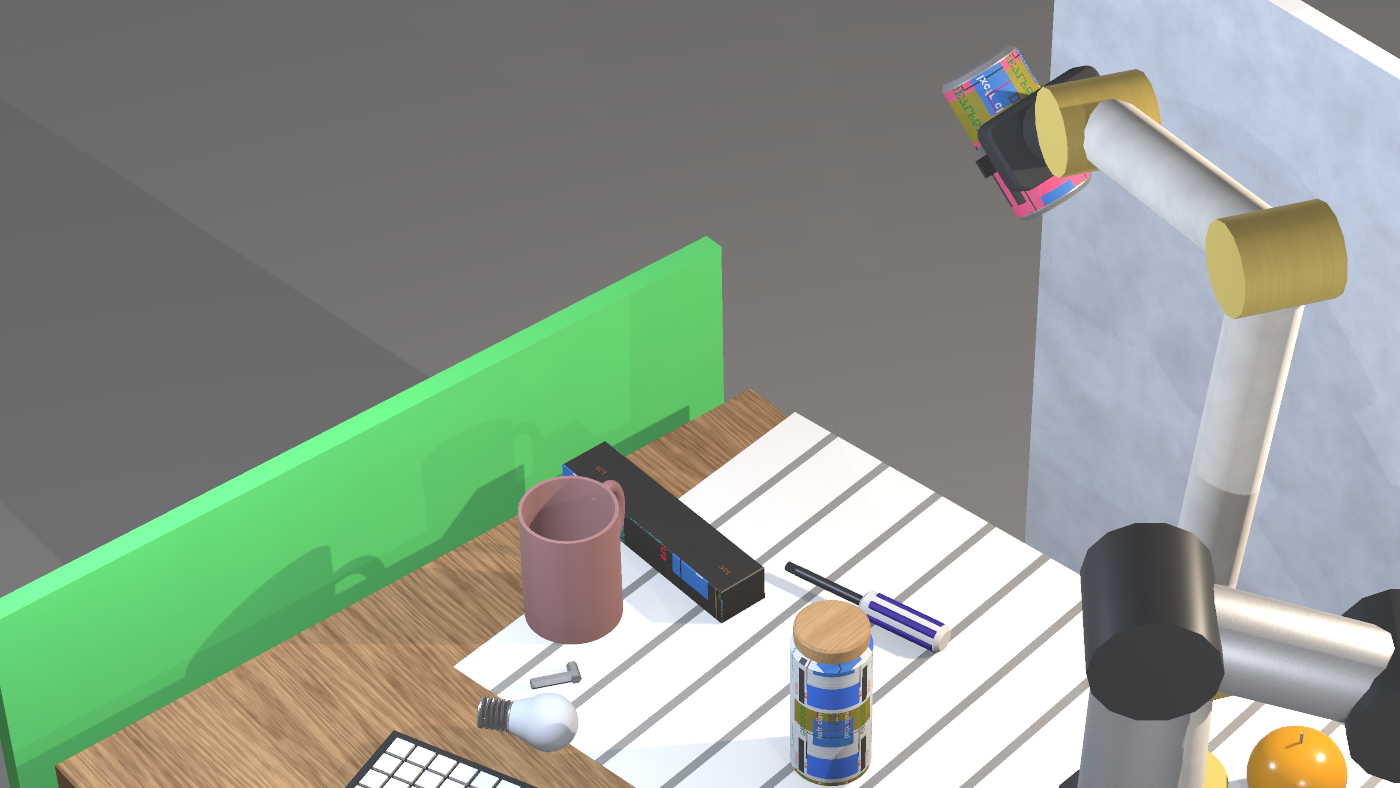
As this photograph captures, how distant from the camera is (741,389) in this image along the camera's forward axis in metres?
4.309

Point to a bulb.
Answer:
(532, 719)

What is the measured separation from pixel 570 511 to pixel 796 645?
28.9 centimetres

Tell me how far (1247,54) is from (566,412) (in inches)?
25.25

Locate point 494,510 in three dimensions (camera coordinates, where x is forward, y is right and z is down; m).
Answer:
(3.130, -0.174, 0.099)

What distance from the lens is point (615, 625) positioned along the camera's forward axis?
2.962 meters

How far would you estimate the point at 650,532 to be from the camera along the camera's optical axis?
9.832 ft

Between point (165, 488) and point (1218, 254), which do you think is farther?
point (165, 488)

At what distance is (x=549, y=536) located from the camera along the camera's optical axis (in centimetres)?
297.1

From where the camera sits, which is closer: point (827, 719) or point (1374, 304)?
point (827, 719)

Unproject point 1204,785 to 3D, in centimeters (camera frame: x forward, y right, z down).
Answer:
(277.3, 37.9, 29.4)

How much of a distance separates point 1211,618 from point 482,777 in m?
0.702

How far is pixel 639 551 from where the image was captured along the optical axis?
3021mm

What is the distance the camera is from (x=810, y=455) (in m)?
3.118

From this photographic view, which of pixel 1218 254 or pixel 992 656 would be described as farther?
pixel 992 656

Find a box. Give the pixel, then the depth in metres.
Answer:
(676,537), 2.992 metres

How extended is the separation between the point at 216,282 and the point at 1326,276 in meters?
2.353

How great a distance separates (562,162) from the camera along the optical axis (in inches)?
183.07

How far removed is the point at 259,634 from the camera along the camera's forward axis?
301.6cm
